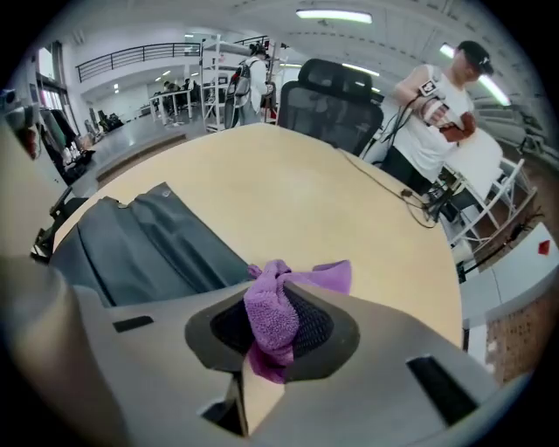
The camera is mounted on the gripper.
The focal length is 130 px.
Question: What's the camera depth reading for the spot at x=334, y=163? Reply in plain English.
Answer: Roughly 368mm from the viewpoint.

Question: What distance is there between the spot at x=189, y=284 and the spot at x=370, y=188? Reply in plain English.
Answer: Approximately 432mm.

Question: So how far away from us is the spot at x=399, y=231 in this picture? Reply in plain English.
Answer: It's roughly 225mm from the lens.

Question: I'd like to know which is nearer the camera: the spot at x=374, y=168 or the spot at x=300, y=217. Reply in plain English.
Answer: The spot at x=300, y=217 is in front.

Question: The spot at x=189, y=284: more than 200mm from the lens or not? (Y/N)
Answer: N

Question: What depth would a depth sensor at the camera report for the spot at x=370, y=188? Reply in plain English.
Answer: That's 311mm.

Question: Range to the spot at x=265, y=149? Reply in plain English.
Answer: Around 380mm.

